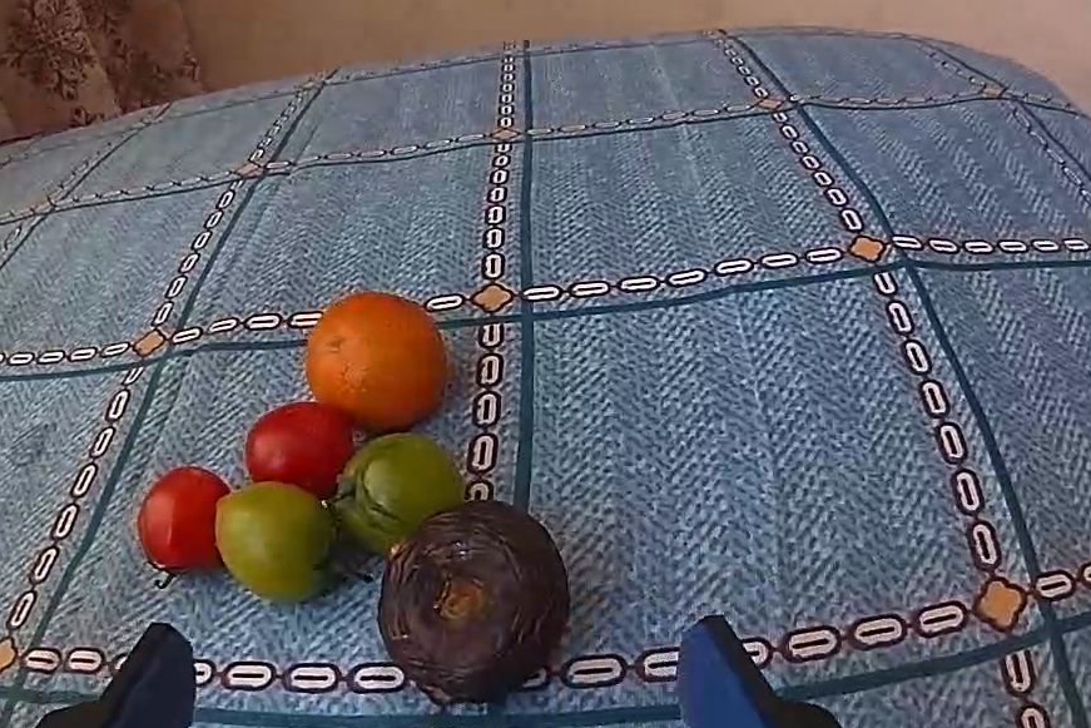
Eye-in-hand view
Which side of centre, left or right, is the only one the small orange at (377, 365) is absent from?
right
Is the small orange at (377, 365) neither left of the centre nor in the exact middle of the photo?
no
